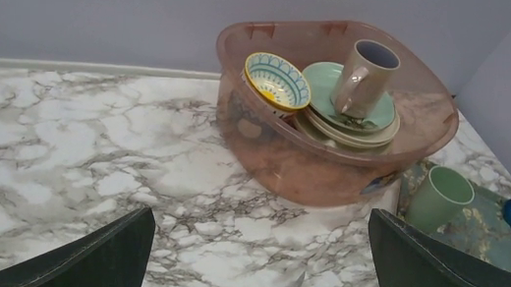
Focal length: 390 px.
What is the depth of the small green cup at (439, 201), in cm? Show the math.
True span ≈ 6.7 cm
Endpoints: (419, 188), (456, 213)
Apparent span = √((456 − 419)² + (213 − 188)²) = 45 px
Distance from the camera = focal length × true span / apparent span = 390 × 6.7 / 45 = 58.1 cm
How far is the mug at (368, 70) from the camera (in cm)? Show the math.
True span ≈ 14.1 cm
Endpoints: (345, 114), (383, 44)
Apparent span = √((383 − 345)² + (114 − 44)²) = 80 px
Distance from the camera = focal length × true span / apparent span = 390 × 14.1 / 80 = 68.7 cm
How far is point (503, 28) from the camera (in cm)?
91.1
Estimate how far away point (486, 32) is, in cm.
91.1
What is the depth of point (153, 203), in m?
0.549
